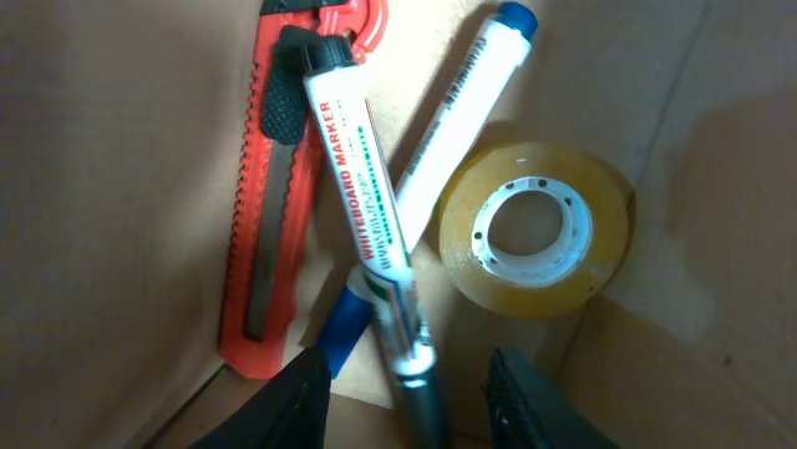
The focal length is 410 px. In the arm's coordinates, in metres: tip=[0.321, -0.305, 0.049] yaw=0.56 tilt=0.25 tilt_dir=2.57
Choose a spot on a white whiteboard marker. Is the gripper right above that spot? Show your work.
White whiteboard marker: at (361, 213)
Going straight down, the gripper lands at: (407, 321)
Gap right in the picture ≈ -0.012 m
Gap up in the picture ≈ 0.032 m
Picture right, in the arm's axes = (cos(yaw), sin(yaw)) = (cos(0.56), sin(0.56)) = (0.847, 0.531)
Picture up, in the arm's axes = (-sin(yaw), cos(yaw)) = (-0.531, 0.847)
Move = gap right × picture right + gap up × picture up = -0.012 × (0.847, 0.531) + 0.032 × (-0.531, 0.847) = (-0.027, 0.021) m
New position = tip + move = (0.321, -0.305) + (-0.027, 0.021) = (0.294, -0.284) m
Distance to move = √((-0.027)² + 0.021²) = 0.034 m
Lined up (within 0.02 m)? 0.034 ≥ 0.02, so no
